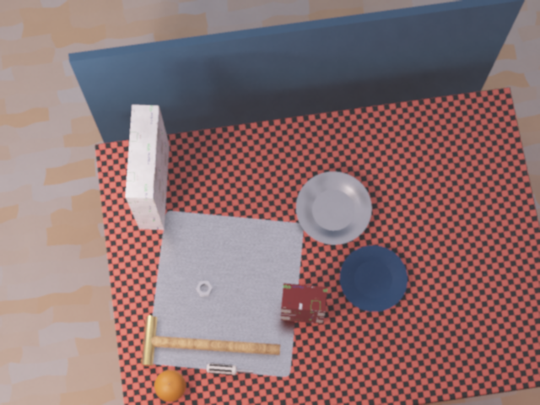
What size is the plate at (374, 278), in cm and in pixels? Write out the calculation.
True size ≈ 15.2 cm
Edge pixels: (340, 278), (407, 278)
Size in the image = 407 - 340 = 67 px
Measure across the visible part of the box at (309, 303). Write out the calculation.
True size ≈ 9.2 cm
Edge pixels: (282, 301), (325, 305)
Size in the image = sqrt((325 - 282)^2 + (305 - 301)^2) = 43 px
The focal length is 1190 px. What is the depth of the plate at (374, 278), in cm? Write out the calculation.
Depth = focal length * true size / size in the image = 1190 * 15.2 / 67 = 270.0 cm
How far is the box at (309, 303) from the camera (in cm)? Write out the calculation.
Depth = focal length * true size / size in the image = 1190 * 9.2 / 43 = 254.6 cm
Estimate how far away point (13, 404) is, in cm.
326.7
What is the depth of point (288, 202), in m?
2.778
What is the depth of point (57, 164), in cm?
345.0
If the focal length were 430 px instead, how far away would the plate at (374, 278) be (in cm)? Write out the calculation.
Depth = focal length * true size / size in the image = 430 * 15.2 / 67 = 97.6 cm
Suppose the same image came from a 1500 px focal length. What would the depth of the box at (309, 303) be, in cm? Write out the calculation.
Depth = focal length * true size / size in the image = 1500 * 9.2 / 43 = 320.9 cm
